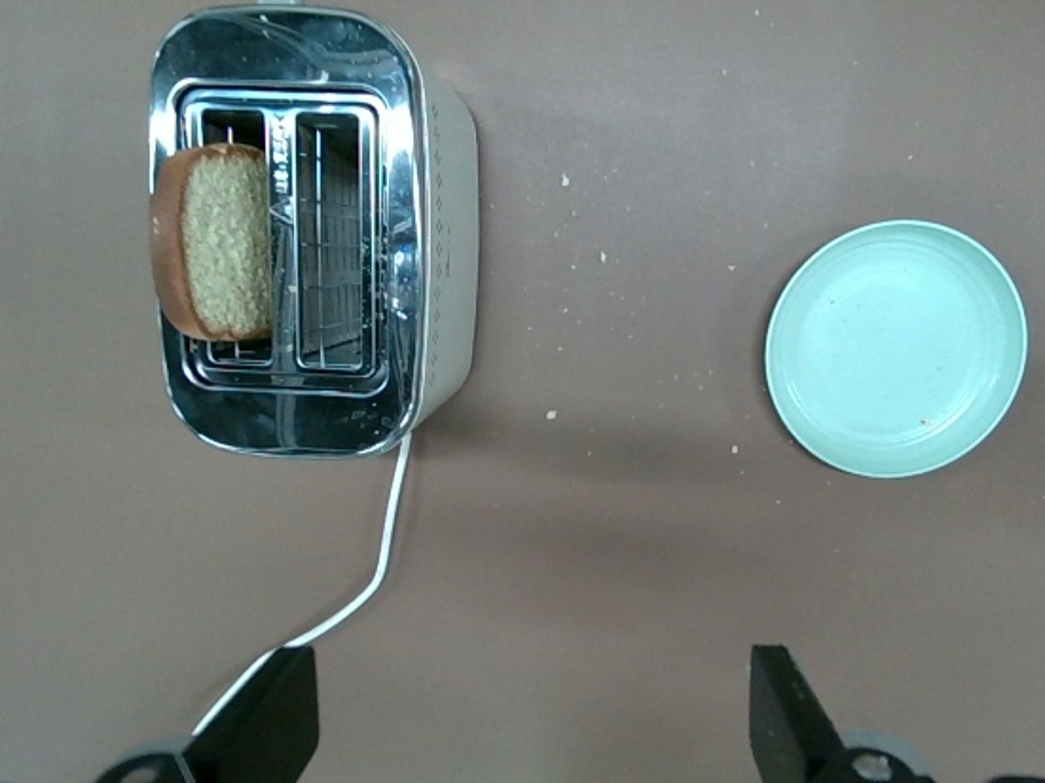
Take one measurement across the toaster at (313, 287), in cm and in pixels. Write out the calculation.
Actual span ≈ 24.1 cm
Edges: (313, 8), (313, 455)
Apparent span = 455 - 8 = 447 px
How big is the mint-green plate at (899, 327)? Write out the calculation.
Actual span ≈ 19.8 cm
Edges: (802, 443), (991, 254)
Apparent span = √((991 - 802)² + (443 - 254)²) = 267 px
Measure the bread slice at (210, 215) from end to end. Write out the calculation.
Actual span ≈ 10.1 cm
Edges: (210, 145), (210, 340)
Apparent span = 340 - 145 = 195 px
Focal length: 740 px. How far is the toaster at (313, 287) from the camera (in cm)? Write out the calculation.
Distance from the camera = focal length · actual span / apparent span = 740 · 24.1 / 447 = 39.9 cm
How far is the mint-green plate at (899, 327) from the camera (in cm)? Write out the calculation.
Distance from the camera = focal length · actual span / apparent span = 740 · 19.8 / 267 = 54.9 cm
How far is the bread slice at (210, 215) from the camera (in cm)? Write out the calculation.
Distance from the camera = focal length · actual span / apparent span = 740 · 10.1 / 195 = 38.3 cm
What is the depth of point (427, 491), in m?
0.613
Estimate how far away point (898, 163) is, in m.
0.553
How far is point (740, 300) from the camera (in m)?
0.576
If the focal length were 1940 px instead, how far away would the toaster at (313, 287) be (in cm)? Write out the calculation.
Distance from the camera = focal length · actual span / apparent span = 1940 · 24.1 / 447 = 104.6 cm
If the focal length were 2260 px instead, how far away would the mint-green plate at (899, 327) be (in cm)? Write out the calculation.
Distance from the camera = focal length · actual span / apparent span = 2260 · 19.8 / 267 = 167.6 cm
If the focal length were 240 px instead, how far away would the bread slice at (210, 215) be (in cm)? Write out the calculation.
Distance from the camera = focal length · actual span / apparent span = 240 · 10.1 / 195 = 12.4 cm
